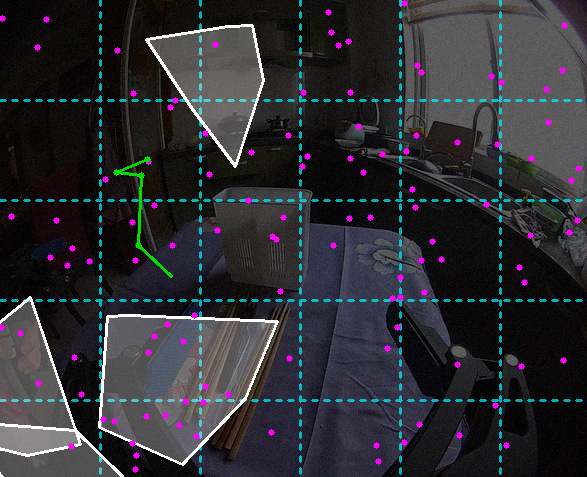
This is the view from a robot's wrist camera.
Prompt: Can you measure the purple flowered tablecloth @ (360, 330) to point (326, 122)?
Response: 97.3 inches.

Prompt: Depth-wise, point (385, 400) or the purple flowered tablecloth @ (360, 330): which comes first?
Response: Point (385, 400).

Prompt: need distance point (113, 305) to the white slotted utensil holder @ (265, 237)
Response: 13.0 inches.

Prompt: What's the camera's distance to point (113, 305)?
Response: 12.7 inches.

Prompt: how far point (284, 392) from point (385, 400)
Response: 4.8 inches.

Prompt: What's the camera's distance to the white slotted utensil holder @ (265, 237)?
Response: 12.9 inches.

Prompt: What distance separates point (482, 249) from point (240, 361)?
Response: 29.3 inches.

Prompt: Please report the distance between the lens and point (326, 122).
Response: 89.0 inches.

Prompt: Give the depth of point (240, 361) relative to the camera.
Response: 10.3 inches.

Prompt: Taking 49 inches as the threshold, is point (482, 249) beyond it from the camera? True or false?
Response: False.

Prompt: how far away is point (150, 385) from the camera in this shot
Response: 2.2 inches.

